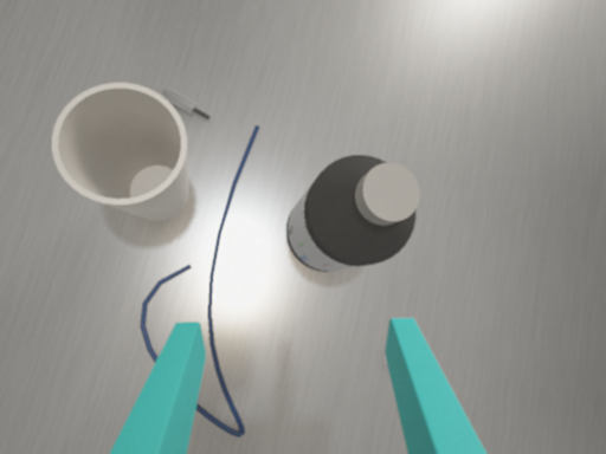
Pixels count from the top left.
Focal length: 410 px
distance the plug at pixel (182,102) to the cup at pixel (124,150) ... 2.9 inches
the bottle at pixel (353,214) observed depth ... 8.6 inches
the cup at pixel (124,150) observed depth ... 11.2 inches
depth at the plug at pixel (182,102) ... 13.1 inches
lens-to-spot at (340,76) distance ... 14.6 inches
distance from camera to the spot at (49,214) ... 12.2 inches
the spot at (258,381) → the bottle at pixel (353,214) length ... 6.8 inches
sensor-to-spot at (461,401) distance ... 13.6 inches
